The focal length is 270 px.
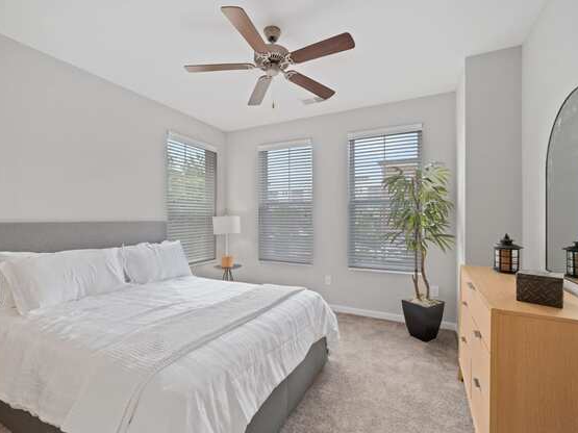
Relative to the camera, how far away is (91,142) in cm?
278

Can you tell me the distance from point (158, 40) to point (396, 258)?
3.31 metres

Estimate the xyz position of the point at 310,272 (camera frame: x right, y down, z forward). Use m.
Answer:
(0.32, 0.81, 3.96)

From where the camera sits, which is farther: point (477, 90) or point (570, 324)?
point (477, 90)

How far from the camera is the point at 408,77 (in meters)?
2.80

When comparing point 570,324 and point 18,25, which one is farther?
point 18,25

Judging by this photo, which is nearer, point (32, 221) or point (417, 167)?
point (32, 221)

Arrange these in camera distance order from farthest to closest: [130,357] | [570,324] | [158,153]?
1. [158,153]
2. [130,357]
3. [570,324]

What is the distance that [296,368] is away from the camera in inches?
74.3

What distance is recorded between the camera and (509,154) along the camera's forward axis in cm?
228

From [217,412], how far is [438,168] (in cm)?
297

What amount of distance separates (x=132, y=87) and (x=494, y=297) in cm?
371

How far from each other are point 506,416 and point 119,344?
5.84 ft

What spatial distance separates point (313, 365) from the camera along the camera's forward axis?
216cm

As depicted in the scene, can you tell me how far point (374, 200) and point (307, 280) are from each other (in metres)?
1.49

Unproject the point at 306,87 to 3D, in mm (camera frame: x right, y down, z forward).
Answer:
(148, -1047, 2228)

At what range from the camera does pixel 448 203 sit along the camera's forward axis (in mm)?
2842

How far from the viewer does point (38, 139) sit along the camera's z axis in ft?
7.93

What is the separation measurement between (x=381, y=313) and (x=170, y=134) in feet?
11.7

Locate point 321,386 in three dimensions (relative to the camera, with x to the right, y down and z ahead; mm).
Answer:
(252, 1312, 2106)

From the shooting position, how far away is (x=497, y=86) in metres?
2.33

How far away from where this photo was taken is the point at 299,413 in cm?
181

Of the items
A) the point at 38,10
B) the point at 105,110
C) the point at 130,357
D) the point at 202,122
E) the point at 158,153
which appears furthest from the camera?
the point at 202,122
